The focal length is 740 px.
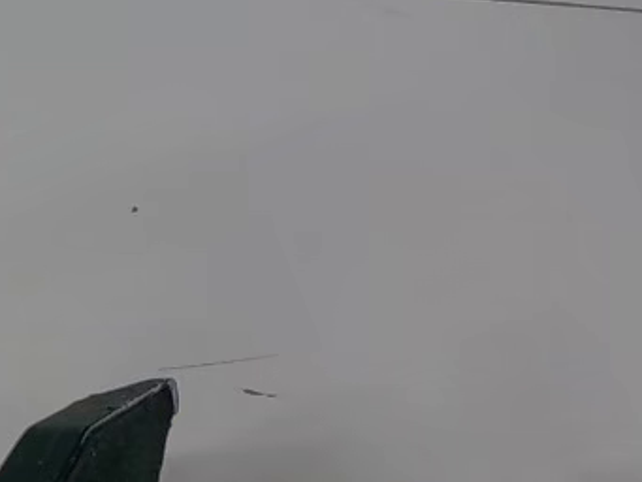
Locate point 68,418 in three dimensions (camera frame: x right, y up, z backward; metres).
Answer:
(-0.027, -0.019, -0.079)

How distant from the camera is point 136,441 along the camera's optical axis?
0.283 feet

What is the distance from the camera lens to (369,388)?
5.20 inches

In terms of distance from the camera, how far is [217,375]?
131 mm

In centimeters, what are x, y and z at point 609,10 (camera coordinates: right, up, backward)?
(11.3, 9.0, -29.1)

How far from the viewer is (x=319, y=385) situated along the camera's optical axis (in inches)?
5.17

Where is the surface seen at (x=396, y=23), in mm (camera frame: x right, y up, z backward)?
(25, 71, -251)

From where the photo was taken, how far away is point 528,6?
10.99 inches

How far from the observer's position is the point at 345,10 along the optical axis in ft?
0.829

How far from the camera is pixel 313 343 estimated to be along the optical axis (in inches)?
5.47

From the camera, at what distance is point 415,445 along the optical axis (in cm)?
12.4

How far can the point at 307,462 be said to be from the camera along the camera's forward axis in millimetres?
119
